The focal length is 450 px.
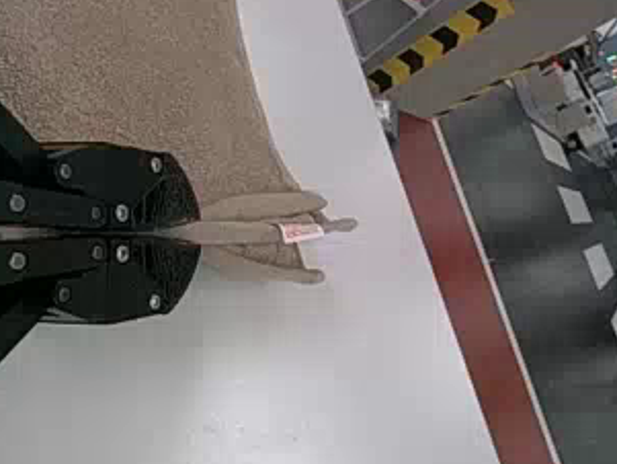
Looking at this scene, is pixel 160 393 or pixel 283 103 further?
pixel 283 103

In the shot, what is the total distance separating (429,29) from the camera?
2.01 metres

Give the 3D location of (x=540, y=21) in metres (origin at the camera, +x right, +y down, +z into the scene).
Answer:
(1.099, -0.999, 2.003)

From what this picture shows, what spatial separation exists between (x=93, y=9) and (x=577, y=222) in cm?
659.7

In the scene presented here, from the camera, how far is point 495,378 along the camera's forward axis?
236.2 centimetres

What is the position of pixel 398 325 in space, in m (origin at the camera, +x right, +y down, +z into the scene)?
(0.074, 0.076, 0.359)

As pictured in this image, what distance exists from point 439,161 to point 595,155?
923.9 cm

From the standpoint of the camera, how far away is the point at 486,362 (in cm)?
236.5

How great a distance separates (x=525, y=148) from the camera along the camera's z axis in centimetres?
494.7

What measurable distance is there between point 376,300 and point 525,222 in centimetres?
393.7

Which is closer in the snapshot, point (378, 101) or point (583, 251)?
point (378, 101)

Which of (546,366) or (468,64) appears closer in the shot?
(468,64)

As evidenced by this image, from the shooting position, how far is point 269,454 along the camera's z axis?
237 millimetres

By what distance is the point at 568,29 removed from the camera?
2138 mm

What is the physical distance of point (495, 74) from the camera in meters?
2.42

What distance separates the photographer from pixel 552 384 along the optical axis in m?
2.91

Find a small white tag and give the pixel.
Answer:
(298, 233)

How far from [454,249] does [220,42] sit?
2441mm
